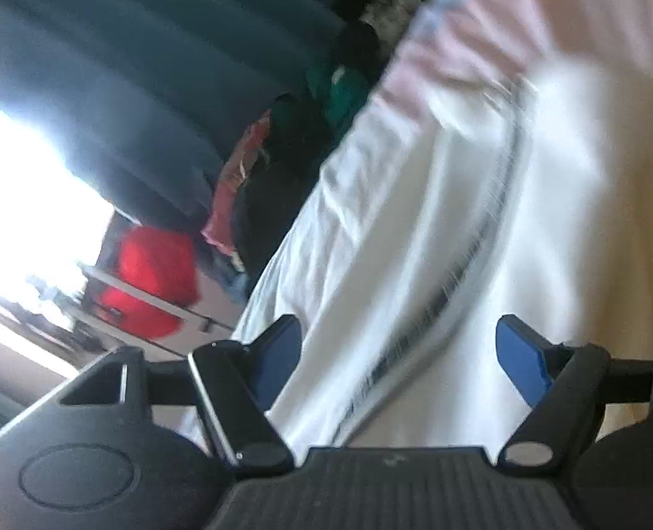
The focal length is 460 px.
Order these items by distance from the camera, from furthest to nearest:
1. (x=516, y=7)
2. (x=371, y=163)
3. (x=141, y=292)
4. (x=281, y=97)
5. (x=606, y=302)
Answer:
(x=281, y=97) > (x=141, y=292) > (x=371, y=163) > (x=516, y=7) > (x=606, y=302)

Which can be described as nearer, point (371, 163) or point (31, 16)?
point (371, 163)

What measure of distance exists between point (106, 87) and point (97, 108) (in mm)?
73

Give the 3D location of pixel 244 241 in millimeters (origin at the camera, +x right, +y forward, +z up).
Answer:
(-200, 1092, 55)

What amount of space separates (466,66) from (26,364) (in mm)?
2006

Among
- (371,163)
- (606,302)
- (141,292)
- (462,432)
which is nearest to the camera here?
(606,302)

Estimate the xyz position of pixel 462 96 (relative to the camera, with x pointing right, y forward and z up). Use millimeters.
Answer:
(109, 340, 137)

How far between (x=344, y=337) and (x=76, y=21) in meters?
1.48

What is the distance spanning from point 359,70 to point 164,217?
0.84 metres

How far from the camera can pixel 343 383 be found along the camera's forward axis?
33.4 cm

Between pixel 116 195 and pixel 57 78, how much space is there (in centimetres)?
46.3

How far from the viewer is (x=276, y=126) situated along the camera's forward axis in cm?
110.0

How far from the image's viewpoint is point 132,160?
138.7 cm

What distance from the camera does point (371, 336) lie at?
33.1 centimetres

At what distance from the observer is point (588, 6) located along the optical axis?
0.818 feet

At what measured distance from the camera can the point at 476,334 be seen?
239 mm

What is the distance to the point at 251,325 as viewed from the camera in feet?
1.86

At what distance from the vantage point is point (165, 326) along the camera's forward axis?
51.40 inches

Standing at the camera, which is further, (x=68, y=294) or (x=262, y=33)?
(x=262, y=33)

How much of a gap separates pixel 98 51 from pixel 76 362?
4.043ft

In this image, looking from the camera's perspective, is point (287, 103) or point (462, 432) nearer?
point (462, 432)

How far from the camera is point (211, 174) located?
4.787 ft

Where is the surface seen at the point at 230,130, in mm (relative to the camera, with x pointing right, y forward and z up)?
(-331, 1451, 438)
